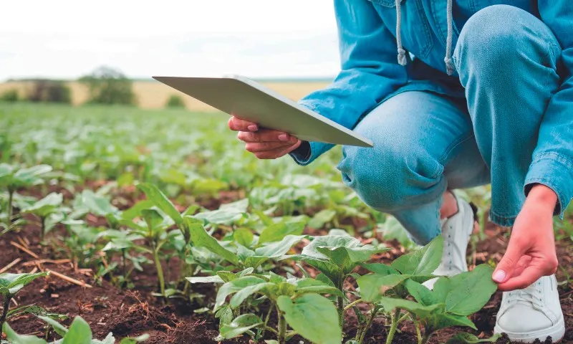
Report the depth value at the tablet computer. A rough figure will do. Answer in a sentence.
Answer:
The depth at the tablet computer is 87 cm.
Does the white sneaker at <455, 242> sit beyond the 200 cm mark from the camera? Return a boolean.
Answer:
false
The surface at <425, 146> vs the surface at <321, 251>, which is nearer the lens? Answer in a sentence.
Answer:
Of the surface at <425, 146> and the surface at <321, 251>, the shallower in depth is the surface at <321, 251>.
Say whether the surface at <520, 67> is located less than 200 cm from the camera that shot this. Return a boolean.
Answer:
true
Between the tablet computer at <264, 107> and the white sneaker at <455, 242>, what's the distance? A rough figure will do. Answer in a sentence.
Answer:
Measured point to point, the tablet computer at <264, 107> and the white sneaker at <455, 242> are 39 cm apart.
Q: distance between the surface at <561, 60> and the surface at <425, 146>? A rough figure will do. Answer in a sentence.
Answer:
Taking depth into account, the surface at <561, 60> and the surface at <425, 146> are 18 cm apart.
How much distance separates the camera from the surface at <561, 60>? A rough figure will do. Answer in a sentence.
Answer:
Judging by eye, the surface at <561, 60> is 96 cm from the camera.
